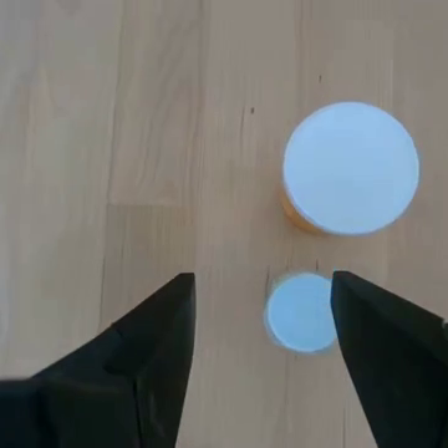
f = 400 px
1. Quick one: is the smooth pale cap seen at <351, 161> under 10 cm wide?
Yes
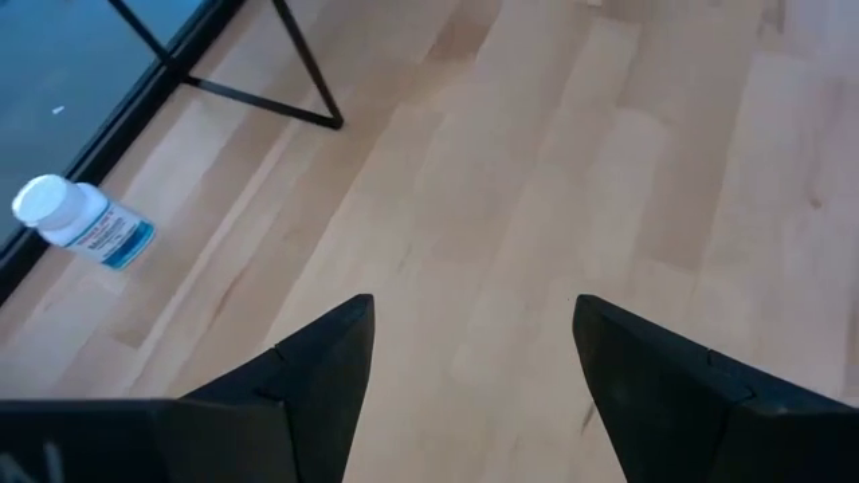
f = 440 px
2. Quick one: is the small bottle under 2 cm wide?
No
